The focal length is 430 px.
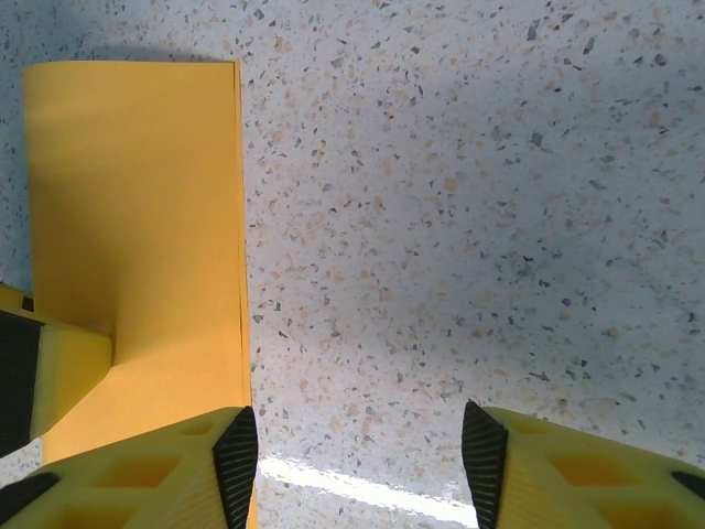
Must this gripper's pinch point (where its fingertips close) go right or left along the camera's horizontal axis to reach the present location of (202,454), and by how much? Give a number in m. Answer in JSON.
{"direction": "left", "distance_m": 0.026}

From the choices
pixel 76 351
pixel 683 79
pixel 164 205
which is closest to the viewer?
pixel 683 79

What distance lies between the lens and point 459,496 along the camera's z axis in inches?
5.21

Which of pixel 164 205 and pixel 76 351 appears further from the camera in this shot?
pixel 164 205

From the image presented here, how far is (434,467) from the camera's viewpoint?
0.135 meters

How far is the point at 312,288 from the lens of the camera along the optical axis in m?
0.152

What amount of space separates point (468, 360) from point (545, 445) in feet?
0.200

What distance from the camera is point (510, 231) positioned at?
5.00 inches

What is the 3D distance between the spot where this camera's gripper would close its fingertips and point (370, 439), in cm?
5.5

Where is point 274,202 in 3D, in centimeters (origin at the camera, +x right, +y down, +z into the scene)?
(-2.9, -2.4, 15.8)

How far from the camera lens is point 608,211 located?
11.7 centimetres

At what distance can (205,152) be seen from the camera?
16.7 centimetres

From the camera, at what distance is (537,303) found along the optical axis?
12.4cm

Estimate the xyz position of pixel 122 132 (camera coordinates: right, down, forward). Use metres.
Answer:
(-0.095, -0.056, 0.176)

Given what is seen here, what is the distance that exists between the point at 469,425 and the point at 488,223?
0.208 ft

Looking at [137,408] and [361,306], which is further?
[137,408]

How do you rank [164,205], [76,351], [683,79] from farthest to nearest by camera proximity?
[164,205], [76,351], [683,79]

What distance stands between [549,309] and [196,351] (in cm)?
12.8

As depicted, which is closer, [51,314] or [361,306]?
[361,306]

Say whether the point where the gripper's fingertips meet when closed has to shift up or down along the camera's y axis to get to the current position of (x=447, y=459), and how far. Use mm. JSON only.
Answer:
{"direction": "down", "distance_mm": 25}

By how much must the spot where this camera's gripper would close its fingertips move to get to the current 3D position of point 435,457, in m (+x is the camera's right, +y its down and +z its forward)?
(0.024, 0.025, 0.042)

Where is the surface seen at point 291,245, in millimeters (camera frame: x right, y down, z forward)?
(-22, -9, 155)

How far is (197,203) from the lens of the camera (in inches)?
6.62

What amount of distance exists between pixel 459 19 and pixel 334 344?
0.112m

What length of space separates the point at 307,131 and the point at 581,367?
0.115 m

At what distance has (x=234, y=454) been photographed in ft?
0.261
